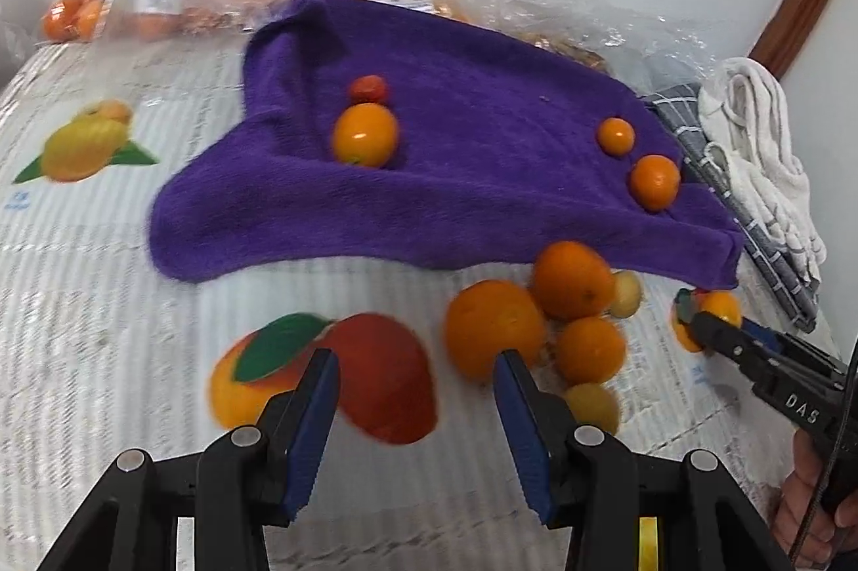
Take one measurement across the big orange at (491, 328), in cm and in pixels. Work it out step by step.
True size ~ 3.8 cm
Opposite edges: (445, 343), (540, 313)
Size in pixels = sqrt((540 - 445)**2 + (343 - 313)**2) = 100 px
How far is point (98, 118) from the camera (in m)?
0.167
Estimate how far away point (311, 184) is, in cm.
14.2
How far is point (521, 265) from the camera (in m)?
0.198
